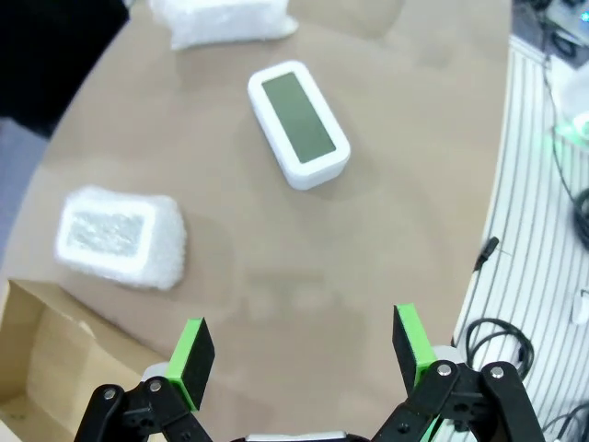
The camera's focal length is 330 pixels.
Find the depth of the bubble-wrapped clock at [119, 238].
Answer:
Close to 295 millimetres.
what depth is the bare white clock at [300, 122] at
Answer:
The bare white clock at [300, 122] sits about 337 millimetres away.
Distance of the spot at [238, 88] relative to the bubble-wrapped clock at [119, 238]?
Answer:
Around 234 millimetres.
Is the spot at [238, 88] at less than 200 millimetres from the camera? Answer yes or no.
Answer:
No
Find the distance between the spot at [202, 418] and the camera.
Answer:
It's roughly 323 millimetres from the lens.
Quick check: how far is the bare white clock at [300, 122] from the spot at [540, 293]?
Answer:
Best guess: 502 millimetres.
